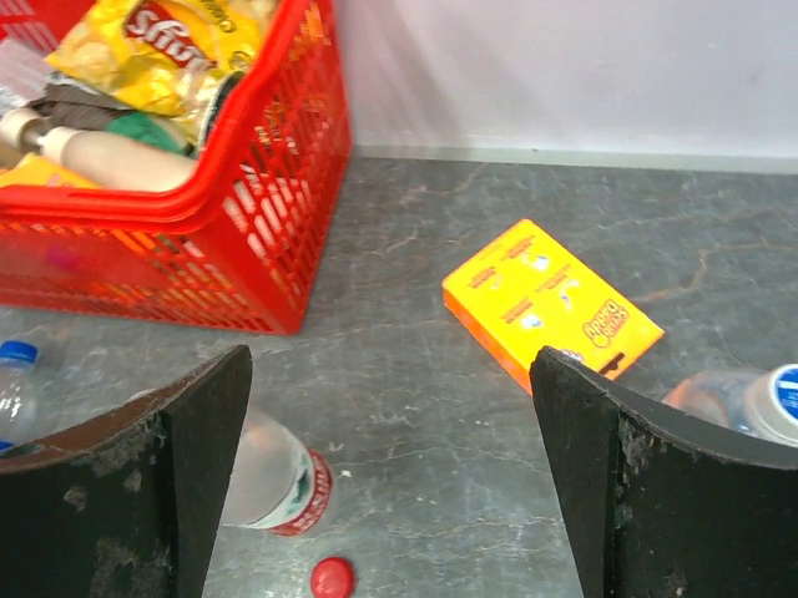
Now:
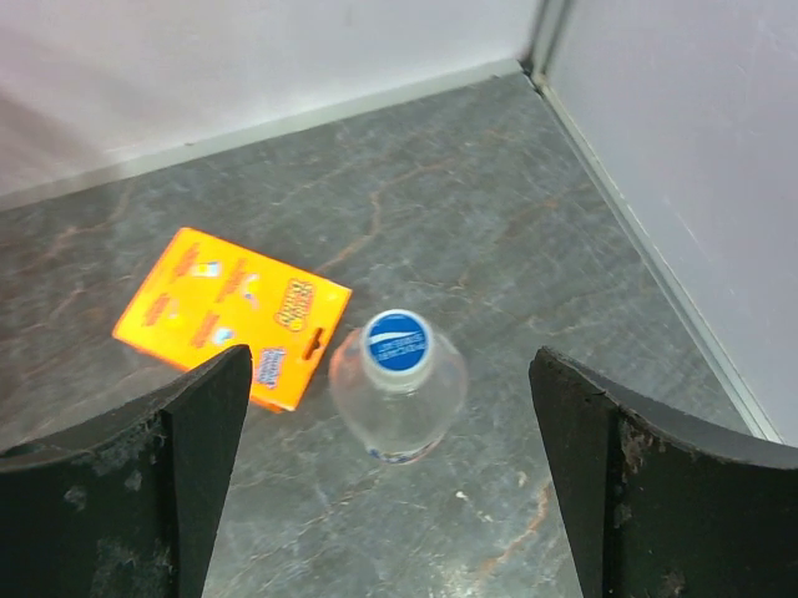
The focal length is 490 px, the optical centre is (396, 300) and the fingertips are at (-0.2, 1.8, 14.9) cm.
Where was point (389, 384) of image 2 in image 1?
[778, 432]
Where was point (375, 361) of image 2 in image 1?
[781, 405]
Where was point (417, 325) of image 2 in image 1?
out of view
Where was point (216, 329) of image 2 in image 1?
[527, 314]
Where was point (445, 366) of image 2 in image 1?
out of view
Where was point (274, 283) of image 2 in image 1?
[592, 296]
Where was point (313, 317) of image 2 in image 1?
[618, 340]
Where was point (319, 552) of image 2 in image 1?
[540, 549]
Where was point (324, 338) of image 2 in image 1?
[623, 364]
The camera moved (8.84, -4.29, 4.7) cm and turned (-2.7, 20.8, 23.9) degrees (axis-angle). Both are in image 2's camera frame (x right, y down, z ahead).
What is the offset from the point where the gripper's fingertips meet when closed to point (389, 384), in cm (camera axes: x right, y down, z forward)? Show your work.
Match in image 1: (778, 432)
Lens distortion: small
With the camera's turn undone = (778, 432) rotated by (2.7, -20.8, -23.9) degrees = (561, 284)
Disparity in x = 561 - 389 = 172 px
Pixels from centre = 561 - 396 = 165 px
Depth = (focal length * move right - pixels from centre * move ahead) / disparity = (490 * 8.84 - 165 * 4.7) / 172 = (4331.6 - 775.5) / 172 = 3556.1 / 172 = 20.7 cm
Right of the camera = (x - centre x) * depth / focal length = (389 - 396) * 20.7 / 490 = -0.3 cm
Down from the camera = (y - centre y) * depth / focal length = (384 - 300) * 20.7 / 490 = 3.5 cm
From the fingertips = (right, down, depth) - fingertips = (-0.3, 3.5, 20.7) - (-0.2, 1.8, 14.9) = (-0.1, 1.7, 5.8) cm
Between the fingers? no
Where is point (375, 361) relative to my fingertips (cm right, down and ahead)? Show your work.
Match in image 1: (781, 405)
Lens distortion: small
With the camera's turn undone = (781, 405) rotated by (2.7, -20.8, -23.9) degrees = (555, 263)
Disparity in x = 555 - 375 = 180 px
Pixels from centre = 555 - 396 = 159 px
Depth = (focal length * move right - pixels from centre * move ahead) / disparity = (490 * 8.84 - 159 * 4.7) / 180 = (4331.6 - 747.3) / 180 = 3584.3 / 180 = 19.9 cm
Right of the camera = (x - centre x) * depth / focal length = (375 - 396) * 19.9 / 490 = -0.9 cm
Down from the camera = (y - centre y) * depth / focal length = (361 - 300) * 19.9 / 490 = 2.5 cm
From the fingertips = (right, down, depth) - fingertips = (-0.9, 2.5, 19.9) - (-0.2, 1.8, 14.9) = (-0.7, 0.7, 5.0) cm
Between the fingers? no
